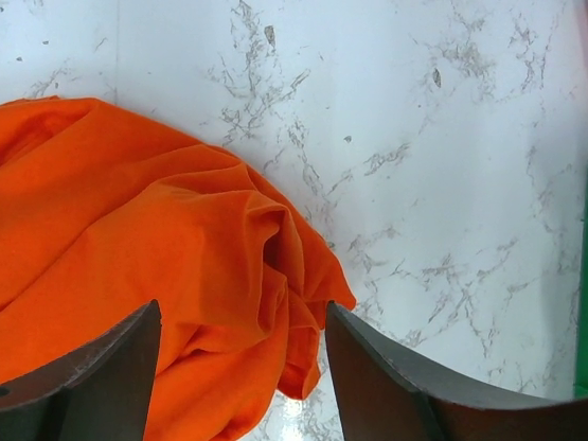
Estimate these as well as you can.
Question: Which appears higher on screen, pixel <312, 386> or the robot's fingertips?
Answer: The robot's fingertips.

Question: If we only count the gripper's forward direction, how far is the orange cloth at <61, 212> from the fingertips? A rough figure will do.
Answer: 12 cm.

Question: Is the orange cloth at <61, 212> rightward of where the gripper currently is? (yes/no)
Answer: No.

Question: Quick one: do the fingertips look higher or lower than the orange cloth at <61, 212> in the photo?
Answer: Lower.

